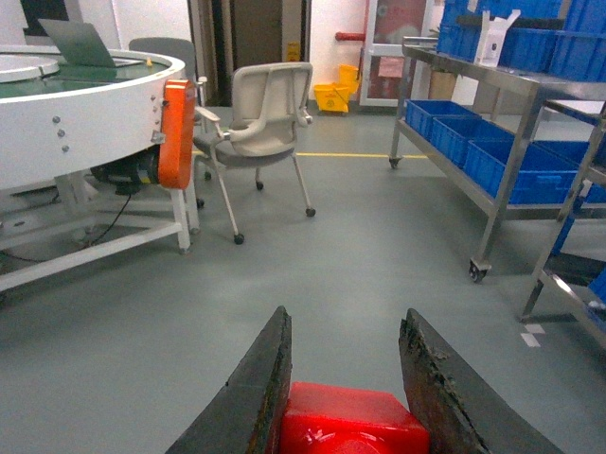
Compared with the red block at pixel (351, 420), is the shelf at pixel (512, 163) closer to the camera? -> no
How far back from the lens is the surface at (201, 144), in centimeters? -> 203.7 cm
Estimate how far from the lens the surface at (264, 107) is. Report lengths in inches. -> 69.2 in
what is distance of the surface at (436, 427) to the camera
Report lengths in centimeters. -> 7.6 cm
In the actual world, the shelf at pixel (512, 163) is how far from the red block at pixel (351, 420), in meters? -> 1.679 m
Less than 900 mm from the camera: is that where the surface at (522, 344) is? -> no
